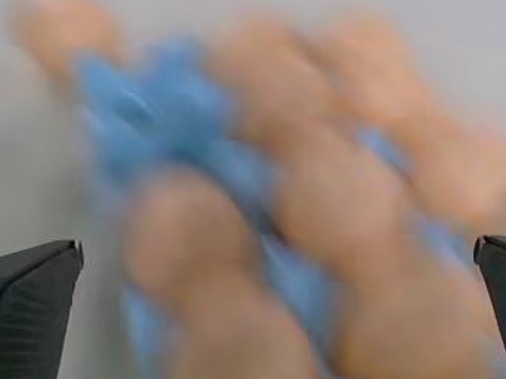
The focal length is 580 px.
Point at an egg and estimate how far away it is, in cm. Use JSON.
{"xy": [188, 224], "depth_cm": 17.5}
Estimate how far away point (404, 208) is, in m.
0.18
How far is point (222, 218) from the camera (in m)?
0.18
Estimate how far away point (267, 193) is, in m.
0.19
